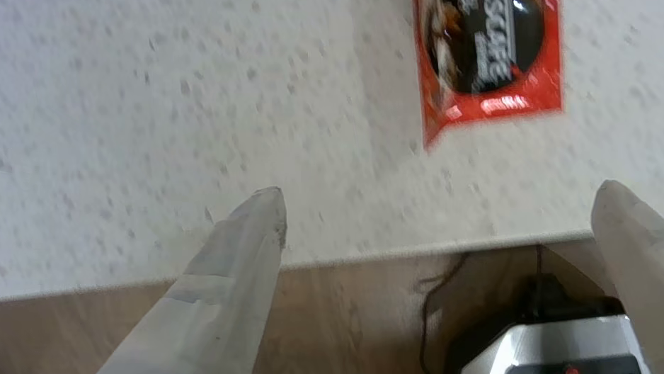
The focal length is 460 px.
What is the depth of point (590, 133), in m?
0.175
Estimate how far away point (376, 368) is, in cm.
118.5
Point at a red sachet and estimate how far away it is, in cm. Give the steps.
Pixel: (483, 6)
Endpoints: (416, 58), (560, 45)
Size in pixels = sqrt((560 - 416)^2 + (58 - 45)^2) = 145 px
Real size ≈ 5.0 cm
Distance = focal length * real size / size in pixels = 460 * 5.0 / 145 = 15.9 cm
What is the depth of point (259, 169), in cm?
17.6
